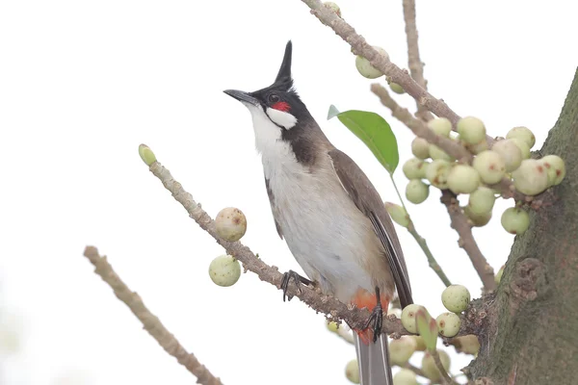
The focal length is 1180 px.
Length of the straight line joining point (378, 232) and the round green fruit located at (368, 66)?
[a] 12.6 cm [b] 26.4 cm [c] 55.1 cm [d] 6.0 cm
b
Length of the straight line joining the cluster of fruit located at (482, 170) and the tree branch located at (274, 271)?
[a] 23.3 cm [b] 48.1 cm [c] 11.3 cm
c
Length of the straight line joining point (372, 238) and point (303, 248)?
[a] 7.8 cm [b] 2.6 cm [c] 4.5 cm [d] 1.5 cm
c
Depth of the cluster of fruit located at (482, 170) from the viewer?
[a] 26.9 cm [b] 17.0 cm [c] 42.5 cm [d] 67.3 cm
c
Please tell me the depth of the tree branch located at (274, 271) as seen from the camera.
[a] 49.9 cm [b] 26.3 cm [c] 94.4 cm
a
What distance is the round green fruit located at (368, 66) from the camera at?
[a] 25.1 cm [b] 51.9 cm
b
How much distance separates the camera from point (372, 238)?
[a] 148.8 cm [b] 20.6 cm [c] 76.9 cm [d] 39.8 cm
c
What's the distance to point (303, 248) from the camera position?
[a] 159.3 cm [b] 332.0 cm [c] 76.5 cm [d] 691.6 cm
c
